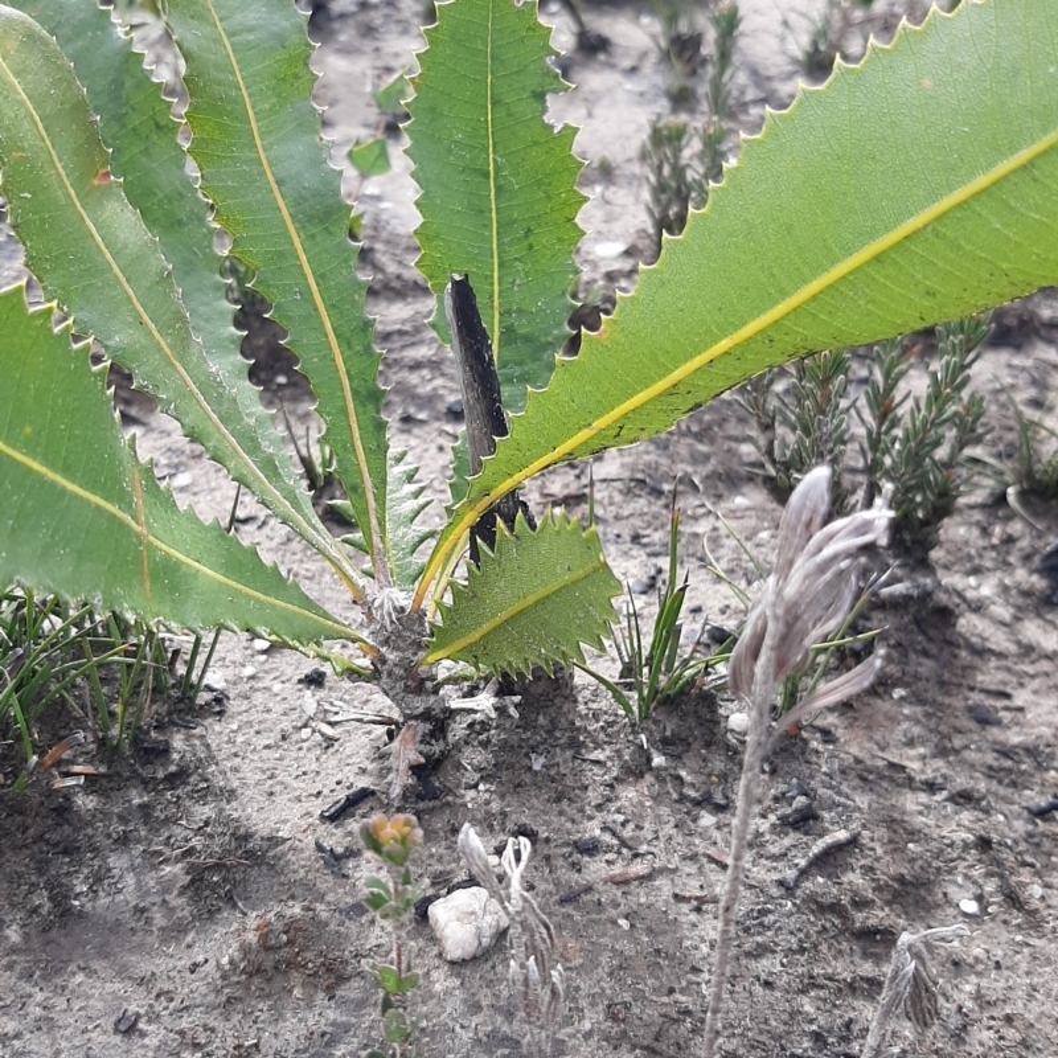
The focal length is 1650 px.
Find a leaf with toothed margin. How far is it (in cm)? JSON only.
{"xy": [529, 601], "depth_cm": 44.9}
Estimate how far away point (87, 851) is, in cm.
48.9
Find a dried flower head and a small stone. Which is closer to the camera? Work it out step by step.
Dried flower head: pixel (807, 586), depth ≈ 33.2 cm
Small stone: pixel (466, 923), depth ≈ 47.0 cm
Comparison: 33.2 < 47.0
Answer: dried flower head
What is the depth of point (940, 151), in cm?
39.5
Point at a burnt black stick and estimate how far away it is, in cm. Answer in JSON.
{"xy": [479, 405], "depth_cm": 49.3}
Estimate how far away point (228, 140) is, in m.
0.501
